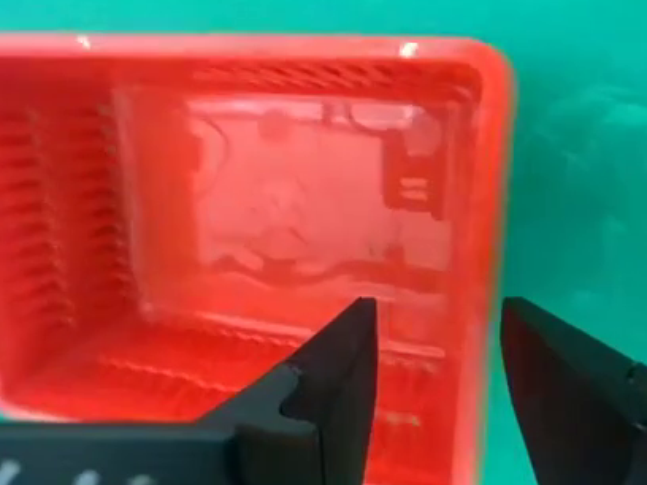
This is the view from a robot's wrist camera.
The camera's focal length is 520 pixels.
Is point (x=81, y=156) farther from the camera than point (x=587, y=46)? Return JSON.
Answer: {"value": true}
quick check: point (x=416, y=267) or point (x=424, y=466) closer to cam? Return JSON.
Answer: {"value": "point (x=424, y=466)"}
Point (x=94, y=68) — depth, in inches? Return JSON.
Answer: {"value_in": 6.1}
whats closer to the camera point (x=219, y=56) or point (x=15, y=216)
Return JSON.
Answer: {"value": "point (x=219, y=56)"}
